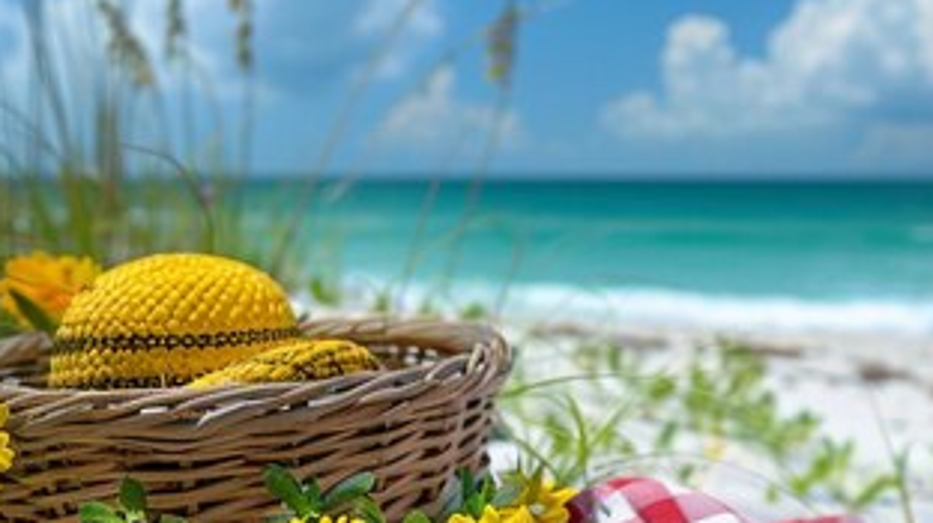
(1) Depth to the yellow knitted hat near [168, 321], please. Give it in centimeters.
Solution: 82 cm
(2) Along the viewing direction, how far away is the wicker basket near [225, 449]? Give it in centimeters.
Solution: 71 cm
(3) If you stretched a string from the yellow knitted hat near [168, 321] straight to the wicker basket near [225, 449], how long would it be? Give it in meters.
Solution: 0.15 m
